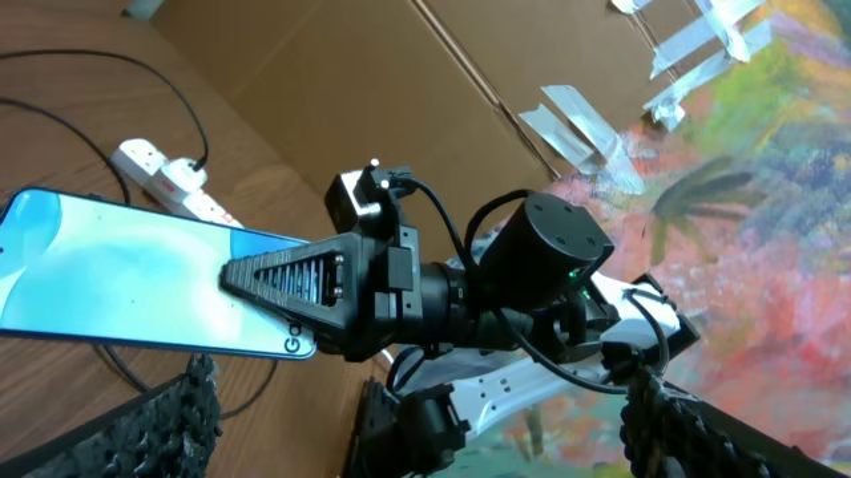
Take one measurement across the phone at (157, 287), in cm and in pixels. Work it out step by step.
Physical size ≈ 7.2 cm
Edges: (152, 345), (164, 214)
Size in the image = √((164 − 152)² + (345 − 214)²) = 132 px
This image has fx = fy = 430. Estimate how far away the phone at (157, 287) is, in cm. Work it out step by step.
Depth = focal length × physical size ÷ size in the image = 430 × 7.2 ÷ 132 = 23.5 cm
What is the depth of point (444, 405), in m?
0.50
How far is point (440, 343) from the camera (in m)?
0.29
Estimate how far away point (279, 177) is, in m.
0.90
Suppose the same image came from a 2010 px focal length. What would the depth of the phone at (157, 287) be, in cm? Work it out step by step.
Depth = focal length × physical size ÷ size in the image = 2010 × 7.2 ÷ 132 = 109.6 cm
